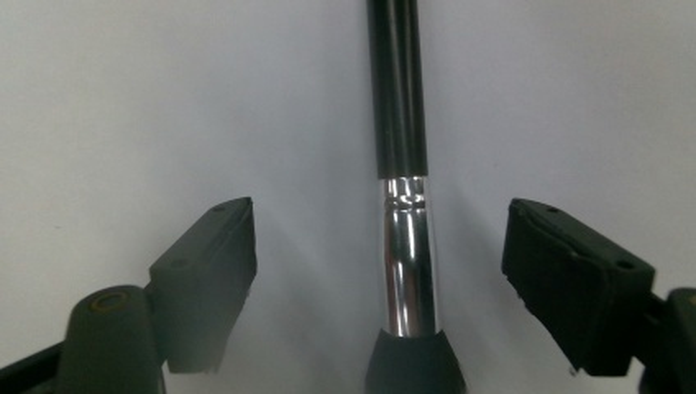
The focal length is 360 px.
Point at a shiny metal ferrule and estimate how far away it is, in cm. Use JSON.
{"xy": [407, 233], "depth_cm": 11.2}
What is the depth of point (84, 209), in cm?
13.8
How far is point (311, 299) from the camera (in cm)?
13.4
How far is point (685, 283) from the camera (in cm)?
12.5
